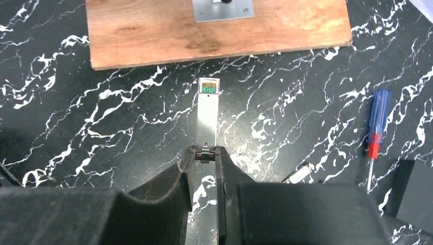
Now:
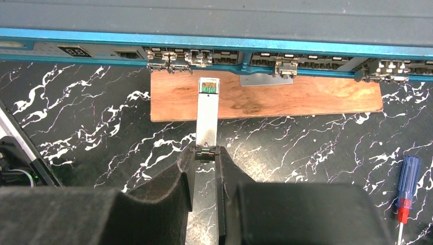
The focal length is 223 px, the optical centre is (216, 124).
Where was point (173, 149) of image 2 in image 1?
[122, 100]
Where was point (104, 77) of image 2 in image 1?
[29, 20]
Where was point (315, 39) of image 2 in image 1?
out of view
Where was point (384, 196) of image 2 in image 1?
[355, 134]
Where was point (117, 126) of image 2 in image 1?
[52, 78]
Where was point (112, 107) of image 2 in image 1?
[43, 56]
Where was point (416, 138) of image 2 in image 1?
[386, 72]
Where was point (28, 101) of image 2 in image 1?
out of view
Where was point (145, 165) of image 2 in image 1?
[91, 120]
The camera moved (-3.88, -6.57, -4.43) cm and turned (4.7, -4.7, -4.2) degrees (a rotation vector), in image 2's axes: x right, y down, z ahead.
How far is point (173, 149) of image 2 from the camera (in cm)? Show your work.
Match in image 1: (122, 100)
Lens distortion: small
Without the rotation = (122, 100) rotated by (-4.7, 4.7, 4.2) degrees = (145, 113)
Parallax in y = 113 - 149 = -36 px
Pixels from centre = 113 - 124 = -11 px
Depth = (focal length * move down - pixels from centre * move ahead) / parallax = (223 * (-6.57) - (-11) * (-4.43)) / (-36) = (-1465.11 - 48.73) / (-36) = -1513.84 / (-36) = 42.1 cm
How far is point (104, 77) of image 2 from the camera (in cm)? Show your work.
Match in image 1: (29, 20)
Lens distortion: small
Without the rotation = (29, 20) rotated by (-4.7, 4.7, 4.2) degrees = (70, 35)
Parallax in y = 35 - 77 = -42 px
Pixels from centre = 35 - 124 = -89 px
Depth = (focal length * move down - pixels from centre * move ahead) / parallax = (223 * (-6.57) - (-89) * (-4.43)) / (-42) = (-1465.11 - 394.27) / (-42) = -1859.38 / (-42) = 44.3 cm
